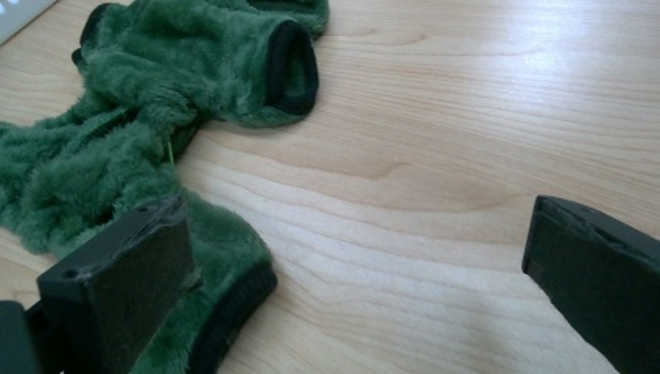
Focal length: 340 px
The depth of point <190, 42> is 8.0 in.
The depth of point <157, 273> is 2.8 in.
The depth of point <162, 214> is 3.0 in.
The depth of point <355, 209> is 6.2 in.
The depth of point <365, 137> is 7.0 in.
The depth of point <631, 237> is 2.6 in.
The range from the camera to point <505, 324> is 4.8 in.
